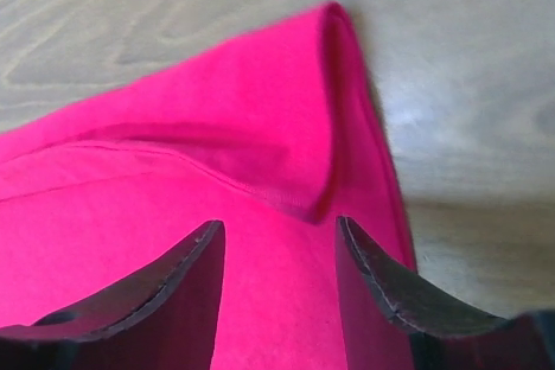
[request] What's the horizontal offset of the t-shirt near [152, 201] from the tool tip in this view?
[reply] Left by 68 mm
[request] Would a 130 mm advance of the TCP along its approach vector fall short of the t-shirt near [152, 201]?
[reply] No
